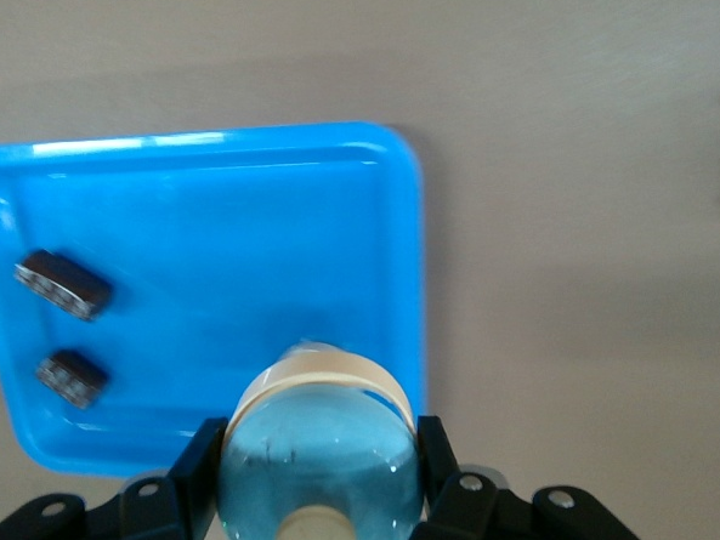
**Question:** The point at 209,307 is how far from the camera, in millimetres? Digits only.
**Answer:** 351

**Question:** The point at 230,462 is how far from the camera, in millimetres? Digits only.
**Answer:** 125

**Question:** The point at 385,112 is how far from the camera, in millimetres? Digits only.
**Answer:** 297

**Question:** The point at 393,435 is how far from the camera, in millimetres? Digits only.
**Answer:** 125

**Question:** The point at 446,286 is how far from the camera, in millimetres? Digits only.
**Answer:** 323

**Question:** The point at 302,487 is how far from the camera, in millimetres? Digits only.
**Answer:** 114

